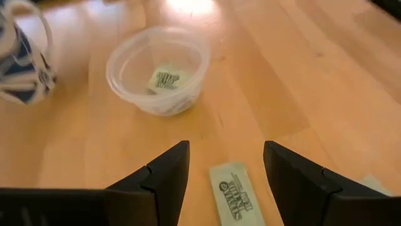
**Question:** Check if the Stevia sachet @ (233, 196) is closer to camera than pixel (267, 63). (yes/no)
**Answer:** yes

**Question:** What distance is pixel (204, 174) from the camera at?
**Answer:** ~19.5 centimeters

**Question:** whats closer to the camera pixel (281, 111) or pixel (225, 180)
**Answer:** pixel (225, 180)

**Question:** Measure pixel (281, 111) to the Stevia sachet @ (233, 196), straight line.
**Answer:** ~10.6 centimeters

**Question:** Distance from camera to pixel (301, 137) minus distance to pixel (238, 213): what is it?
**Answer:** ~3.0 centimeters

